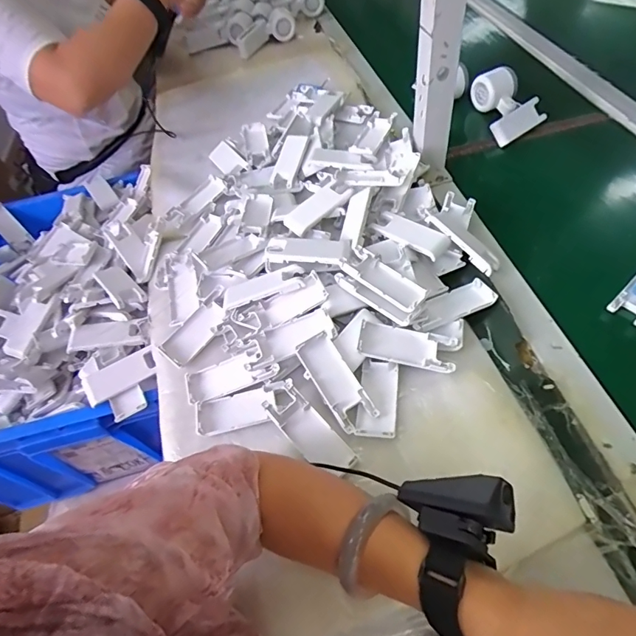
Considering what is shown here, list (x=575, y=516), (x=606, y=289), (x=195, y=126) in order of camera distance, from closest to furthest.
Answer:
1. (x=575, y=516)
2. (x=606, y=289)
3. (x=195, y=126)

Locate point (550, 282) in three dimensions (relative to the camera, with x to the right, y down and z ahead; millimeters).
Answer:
(285, -43, 517)

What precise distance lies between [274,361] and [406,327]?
14.9 cm

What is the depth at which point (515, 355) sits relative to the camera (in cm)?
45.2

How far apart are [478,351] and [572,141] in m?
0.43

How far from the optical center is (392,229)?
534 mm

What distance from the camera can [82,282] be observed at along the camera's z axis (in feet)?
1.98

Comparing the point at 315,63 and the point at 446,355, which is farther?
the point at 315,63

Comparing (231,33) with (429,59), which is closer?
(429,59)

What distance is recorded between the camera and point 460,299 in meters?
0.49

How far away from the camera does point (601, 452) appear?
1.276ft

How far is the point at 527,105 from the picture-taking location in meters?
0.68

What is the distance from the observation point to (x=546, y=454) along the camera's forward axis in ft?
1.27

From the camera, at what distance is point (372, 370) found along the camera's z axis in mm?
452

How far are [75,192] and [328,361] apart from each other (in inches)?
26.89

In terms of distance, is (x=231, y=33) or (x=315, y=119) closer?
(x=315, y=119)

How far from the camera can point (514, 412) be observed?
0.41 metres

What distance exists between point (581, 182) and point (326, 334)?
442 millimetres

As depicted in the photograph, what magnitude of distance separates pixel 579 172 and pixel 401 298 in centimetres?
37.9

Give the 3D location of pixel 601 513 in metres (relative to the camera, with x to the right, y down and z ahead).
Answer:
(0.242, 0.167, 0.360)

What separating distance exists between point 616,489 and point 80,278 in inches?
27.67

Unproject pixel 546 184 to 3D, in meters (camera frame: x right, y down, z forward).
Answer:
(0.328, -0.191, 0.605)

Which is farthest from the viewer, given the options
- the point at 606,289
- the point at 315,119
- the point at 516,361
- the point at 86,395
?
the point at 315,119
